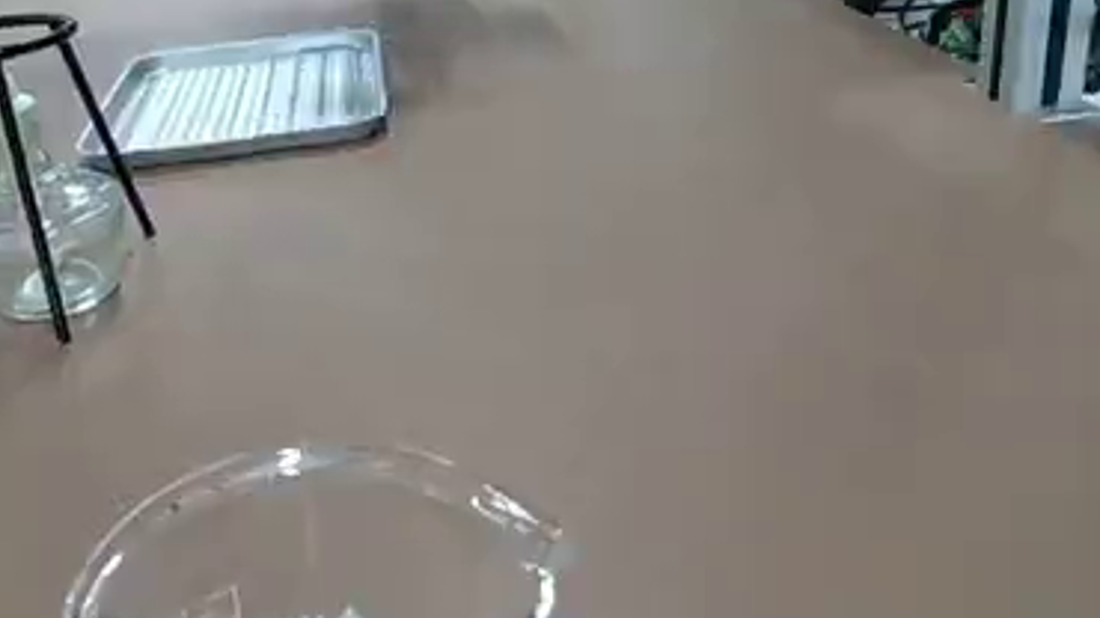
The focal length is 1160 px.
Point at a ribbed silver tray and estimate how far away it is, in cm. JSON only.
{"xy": [286, 93], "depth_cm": 79.6}
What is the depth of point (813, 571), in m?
0.32
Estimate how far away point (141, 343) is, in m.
0.50
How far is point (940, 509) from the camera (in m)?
0.34
